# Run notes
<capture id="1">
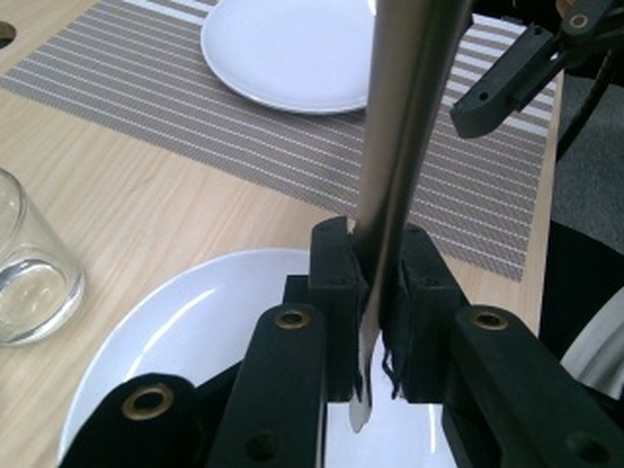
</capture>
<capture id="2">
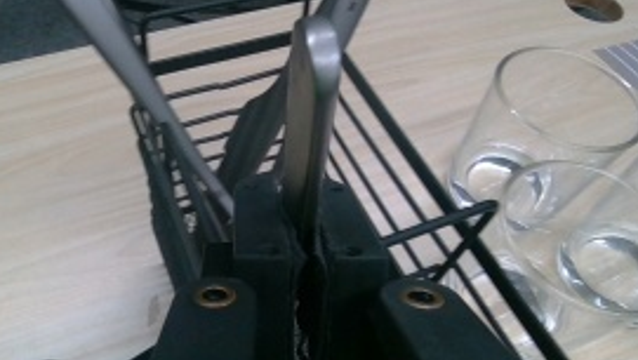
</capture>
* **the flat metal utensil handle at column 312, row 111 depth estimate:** 8.1 cm.
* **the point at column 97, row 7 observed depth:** 14.8 cm.
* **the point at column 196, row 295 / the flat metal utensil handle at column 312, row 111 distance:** 3.3 cm.
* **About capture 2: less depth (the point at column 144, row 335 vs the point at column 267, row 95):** The point at column 267, row 95.
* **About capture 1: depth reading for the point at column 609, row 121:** 126.9 cm.
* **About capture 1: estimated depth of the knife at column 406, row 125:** 6.0 cm.
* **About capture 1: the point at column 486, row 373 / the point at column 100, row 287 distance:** 26.9 cm.
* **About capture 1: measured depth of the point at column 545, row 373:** 5.9 cm.
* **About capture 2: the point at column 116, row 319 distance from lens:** 25.0 cm.
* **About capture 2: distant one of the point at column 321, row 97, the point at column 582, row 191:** The point at column 582, row 191.
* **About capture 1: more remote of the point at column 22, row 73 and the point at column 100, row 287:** The point at column 22, row 73.
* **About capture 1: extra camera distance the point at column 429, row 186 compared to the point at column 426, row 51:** 27.6 cm.
